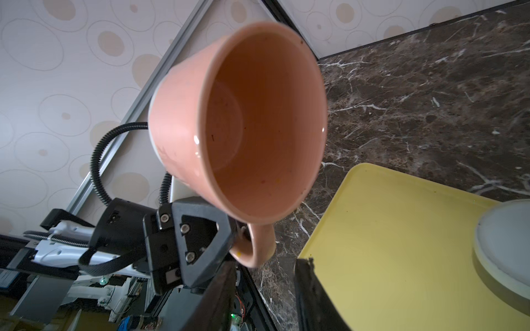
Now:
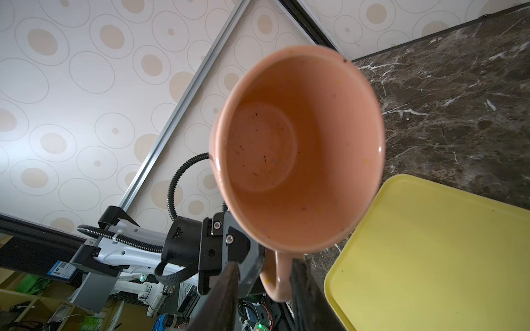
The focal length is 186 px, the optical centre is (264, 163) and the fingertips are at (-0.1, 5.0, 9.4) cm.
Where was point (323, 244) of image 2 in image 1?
[283, 210]
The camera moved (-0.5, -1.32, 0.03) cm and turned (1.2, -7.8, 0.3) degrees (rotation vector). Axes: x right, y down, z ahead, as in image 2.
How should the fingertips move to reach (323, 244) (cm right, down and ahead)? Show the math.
In image 1: (283, 210)
Lens distortion: small, but non-square pixels can throw off triangulation
Depth ≈ 9.0 cm
Right of the camera ≈ 2.8 cm
Down from the camera ≈ 3.7 cm
From the fingertips = (right, down, depth) - fingertips = (2.8, 3.7, 9.0) - (-0.1, 5.0, 9.4) = (2.9, -1.3, -0.4) cm
Between the fingers? maybe
